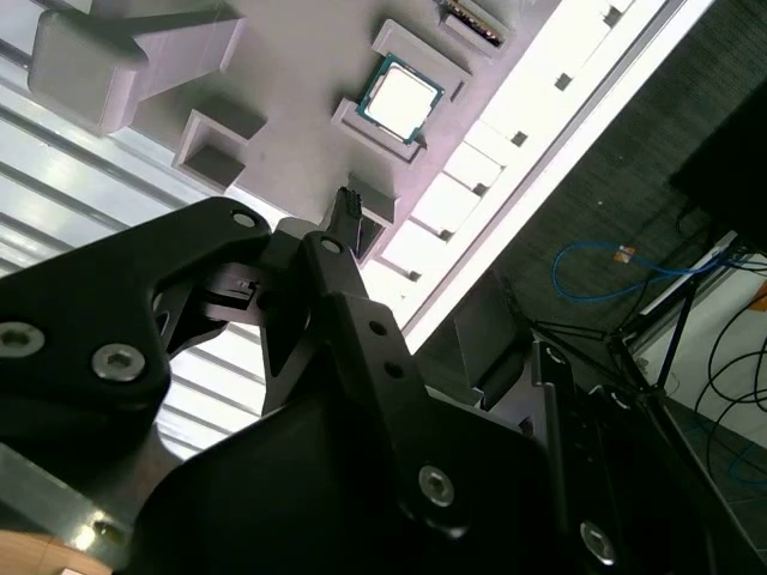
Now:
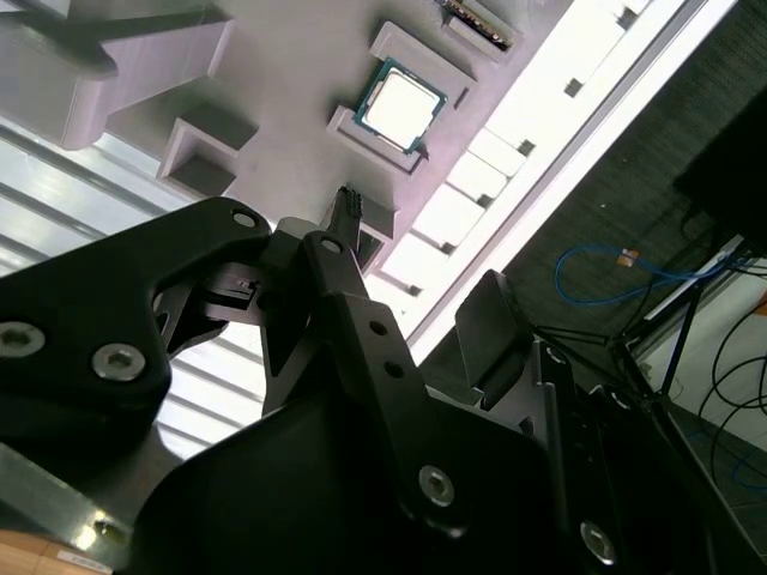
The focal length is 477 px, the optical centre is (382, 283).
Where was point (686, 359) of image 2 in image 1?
[681, 354]
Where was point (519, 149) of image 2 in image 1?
[512, 140]
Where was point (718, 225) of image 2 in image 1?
[713, 222]
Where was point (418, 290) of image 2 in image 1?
[418, 275]
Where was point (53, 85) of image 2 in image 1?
[93, 74]
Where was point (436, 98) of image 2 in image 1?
[434, 91]
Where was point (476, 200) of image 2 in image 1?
[472, 189]
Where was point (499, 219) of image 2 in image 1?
[494, 208]
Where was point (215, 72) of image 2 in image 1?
[226, 67]
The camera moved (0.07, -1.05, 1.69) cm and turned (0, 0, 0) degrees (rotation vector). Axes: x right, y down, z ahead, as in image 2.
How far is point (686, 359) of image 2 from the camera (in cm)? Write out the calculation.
Match in image 1: (681, 354)
Lens distortion: small
Without the rotation = (681, 354) rotated by (0, 0, 0) degrees = (681, 354)
Shift in x = 681 - 686 = -5 px, too small to triangulate
Depth ≈ 127.0 cm
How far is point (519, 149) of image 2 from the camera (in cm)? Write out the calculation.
Match in image 1: (512, 140)
Lens distortion: small
Without the rotation = (512, 140) rotated by (0, 0, 0) degrees = (512, 140)
Shift in y = 140 - 149 = -9 px, too small to triangulate
Depth ≈ 28.2 cm
